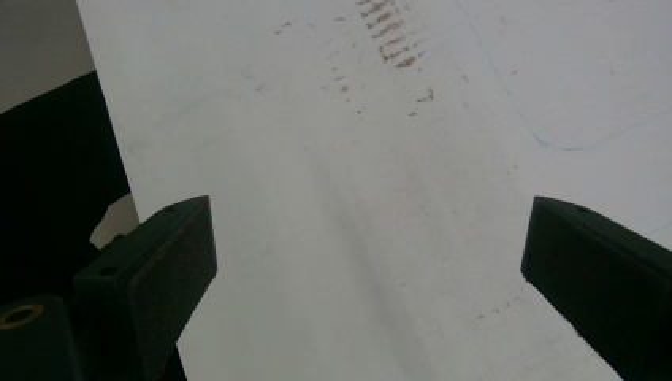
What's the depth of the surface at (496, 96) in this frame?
About 10.5 inches
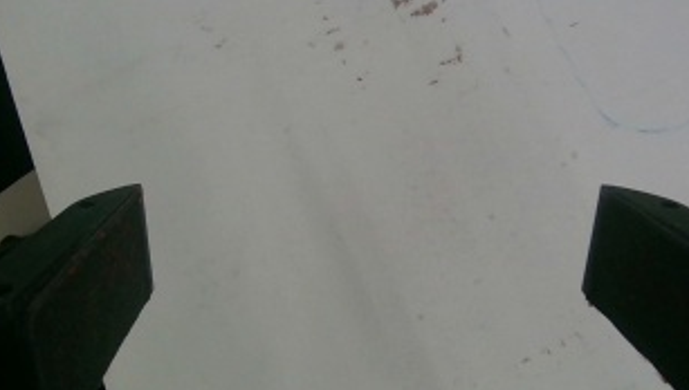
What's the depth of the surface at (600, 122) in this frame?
About 10.8 inches
